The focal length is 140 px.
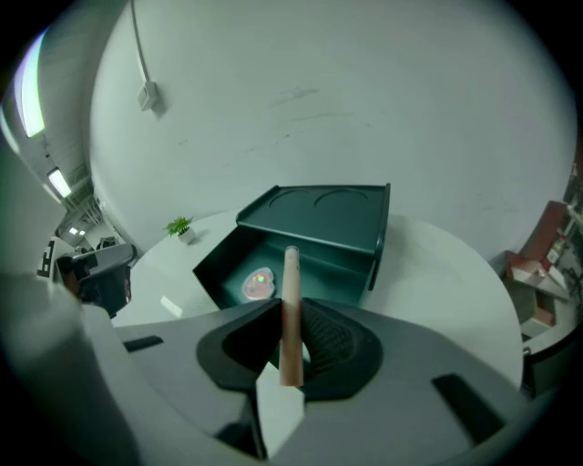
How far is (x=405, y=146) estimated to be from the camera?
0.238 metres

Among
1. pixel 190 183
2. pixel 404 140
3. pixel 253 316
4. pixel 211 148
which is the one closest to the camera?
pixel 253 316

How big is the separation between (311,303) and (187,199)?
717mm

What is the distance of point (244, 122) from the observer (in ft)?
0.982

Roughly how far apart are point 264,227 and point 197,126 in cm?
43.0

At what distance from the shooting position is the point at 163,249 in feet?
1.545

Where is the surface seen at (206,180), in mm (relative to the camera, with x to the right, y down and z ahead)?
(-324, -193, 458)

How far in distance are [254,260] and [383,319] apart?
225 mm

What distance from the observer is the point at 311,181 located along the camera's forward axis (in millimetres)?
369

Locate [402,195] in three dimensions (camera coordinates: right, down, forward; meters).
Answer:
(0.308, -0.101, 0.315)

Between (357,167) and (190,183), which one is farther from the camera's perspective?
(190,183)

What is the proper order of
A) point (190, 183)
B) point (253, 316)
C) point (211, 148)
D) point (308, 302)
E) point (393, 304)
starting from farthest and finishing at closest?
1. point (190, 183)
2. point (211, 148)
3. point (393, 304)
4. point (308, 302)
5. point (253, 316)

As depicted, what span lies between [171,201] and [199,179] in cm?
31.6

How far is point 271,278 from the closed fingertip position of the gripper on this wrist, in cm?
10.0

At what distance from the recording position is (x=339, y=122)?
10.02 inches

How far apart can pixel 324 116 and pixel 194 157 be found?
450mm

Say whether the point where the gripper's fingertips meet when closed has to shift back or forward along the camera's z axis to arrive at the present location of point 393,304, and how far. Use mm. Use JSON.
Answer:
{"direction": "forward", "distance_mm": 21}

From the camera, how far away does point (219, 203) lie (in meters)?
0.518

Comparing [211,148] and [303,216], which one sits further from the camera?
[211,148]

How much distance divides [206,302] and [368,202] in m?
0.311

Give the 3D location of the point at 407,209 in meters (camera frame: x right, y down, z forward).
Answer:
(0.346, -0.064, 0.335)

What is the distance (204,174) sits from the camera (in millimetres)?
440

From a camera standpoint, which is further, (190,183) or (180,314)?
(190,183)

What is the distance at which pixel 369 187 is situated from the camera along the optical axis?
20.3cm

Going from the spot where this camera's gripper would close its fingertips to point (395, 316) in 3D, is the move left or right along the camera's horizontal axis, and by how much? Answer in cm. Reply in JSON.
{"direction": "right", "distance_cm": 12.4}

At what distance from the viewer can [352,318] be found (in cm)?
6.8

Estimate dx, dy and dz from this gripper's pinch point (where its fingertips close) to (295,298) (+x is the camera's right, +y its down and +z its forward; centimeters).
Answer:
(1.1, 0.5, 0.6)
